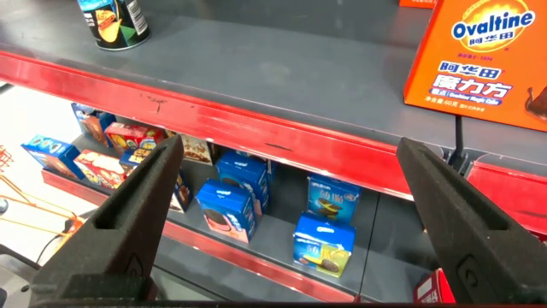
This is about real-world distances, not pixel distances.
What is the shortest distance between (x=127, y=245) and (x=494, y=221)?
0.336ft

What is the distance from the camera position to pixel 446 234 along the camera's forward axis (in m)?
0.088

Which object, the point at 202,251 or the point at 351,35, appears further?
the point at 202,251

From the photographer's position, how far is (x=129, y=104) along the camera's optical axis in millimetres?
308

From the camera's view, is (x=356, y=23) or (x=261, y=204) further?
(x=261, y=204)

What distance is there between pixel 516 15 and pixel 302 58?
17.7cm

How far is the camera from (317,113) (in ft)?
0.801

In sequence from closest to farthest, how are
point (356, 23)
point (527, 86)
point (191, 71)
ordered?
1. point (527, 86)
2. point (191, 71)
3. point (356, 23)

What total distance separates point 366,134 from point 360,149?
0.013 meters

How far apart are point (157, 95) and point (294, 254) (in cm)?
39.7

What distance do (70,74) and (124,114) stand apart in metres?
0.082

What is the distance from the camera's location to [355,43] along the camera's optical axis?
318 mm

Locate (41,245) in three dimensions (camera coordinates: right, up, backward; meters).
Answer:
(-0.592, -0.237, -0.712)

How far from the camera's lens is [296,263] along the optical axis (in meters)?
0.566

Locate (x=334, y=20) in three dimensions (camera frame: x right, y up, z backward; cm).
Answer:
(8.0, 17.0, -35.6)

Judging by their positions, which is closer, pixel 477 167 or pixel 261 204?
pixel 477 167

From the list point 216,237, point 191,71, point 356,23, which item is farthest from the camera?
point 216,237

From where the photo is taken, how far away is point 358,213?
630mm

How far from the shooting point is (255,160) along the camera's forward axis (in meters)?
0.559

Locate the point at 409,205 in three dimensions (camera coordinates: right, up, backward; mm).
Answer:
(312, -118, -633)

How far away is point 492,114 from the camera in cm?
21.9

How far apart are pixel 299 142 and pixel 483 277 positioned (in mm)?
186

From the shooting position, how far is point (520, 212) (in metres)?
0.208
